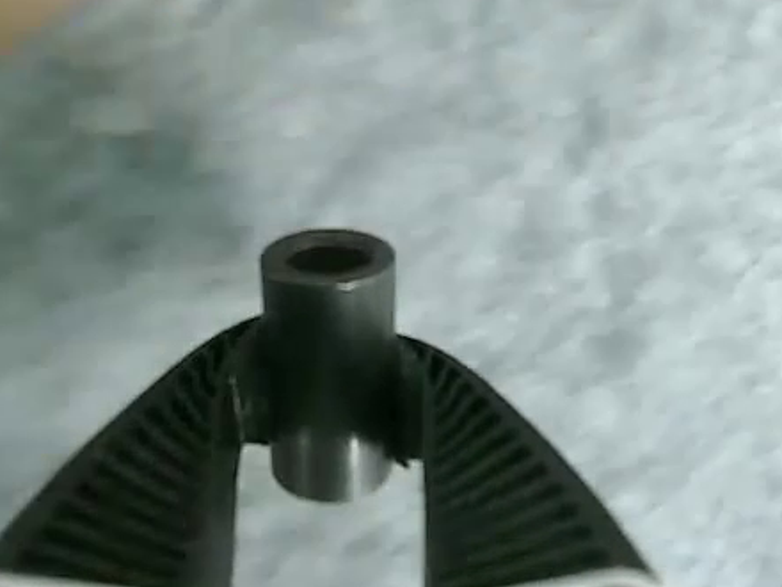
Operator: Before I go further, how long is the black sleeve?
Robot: It's about 39 millimeters long.
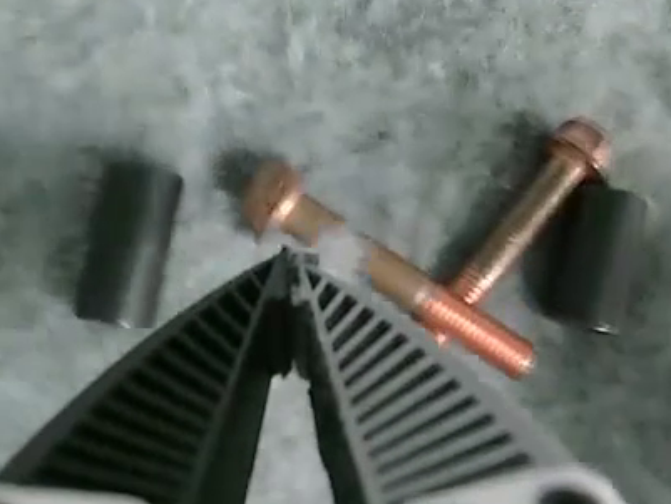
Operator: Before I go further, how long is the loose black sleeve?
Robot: It's about 35 millimeters long.
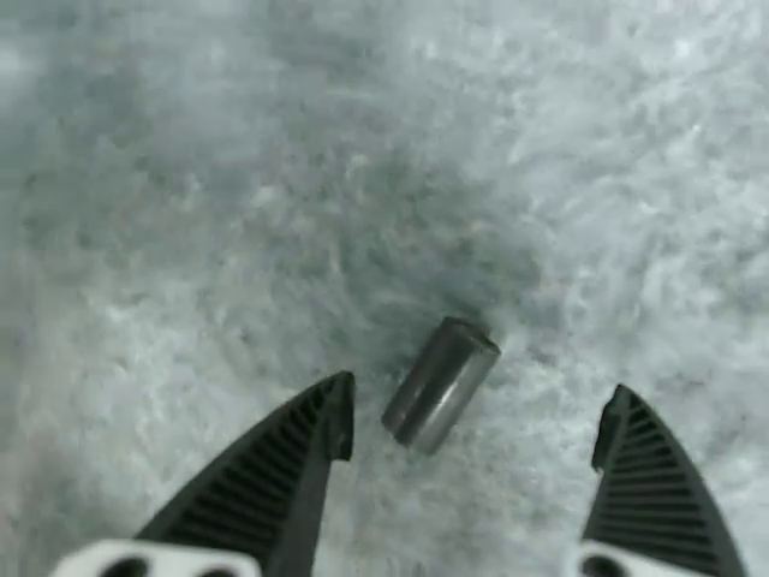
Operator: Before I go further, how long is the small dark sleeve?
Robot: It's about 37 millimeters long.
